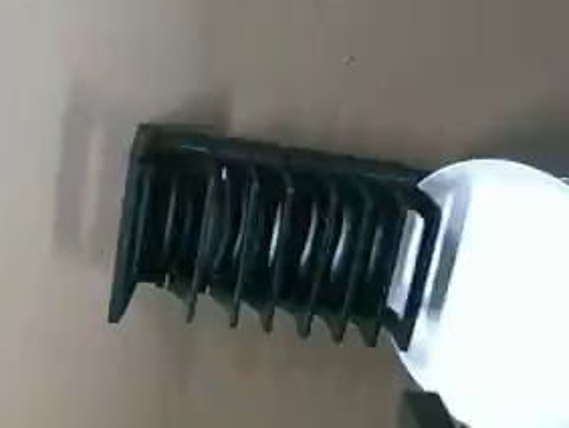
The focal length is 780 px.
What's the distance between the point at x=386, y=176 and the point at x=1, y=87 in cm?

Approx. 28.2cm.

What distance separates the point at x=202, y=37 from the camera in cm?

Approx. 54.0cm.

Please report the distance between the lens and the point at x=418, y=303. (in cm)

Approx. 57.0cm.

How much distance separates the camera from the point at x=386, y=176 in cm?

Approx. 55.9cm.

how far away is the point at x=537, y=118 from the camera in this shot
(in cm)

Approx. 58.3cm.

